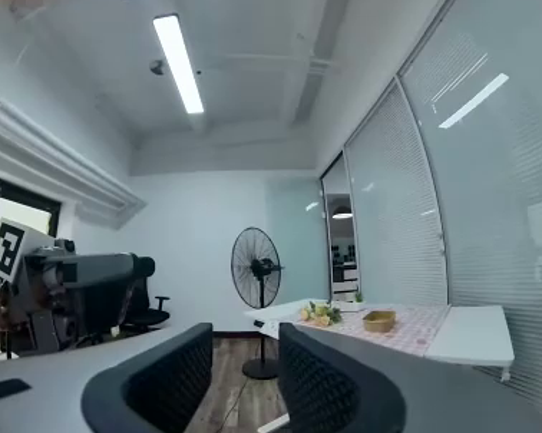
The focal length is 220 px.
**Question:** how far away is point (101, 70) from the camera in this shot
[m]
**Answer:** I'd say 1.829 m.

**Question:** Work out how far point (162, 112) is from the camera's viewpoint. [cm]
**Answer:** Estimated at 284.0 cm.

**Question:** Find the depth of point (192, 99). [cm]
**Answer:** Close to 209.2 cm.

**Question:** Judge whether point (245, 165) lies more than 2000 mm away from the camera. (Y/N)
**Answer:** Y.

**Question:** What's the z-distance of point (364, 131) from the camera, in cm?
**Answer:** Maybe 202.1 cm.

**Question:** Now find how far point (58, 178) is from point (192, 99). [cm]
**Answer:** Close to 173.6 cm.

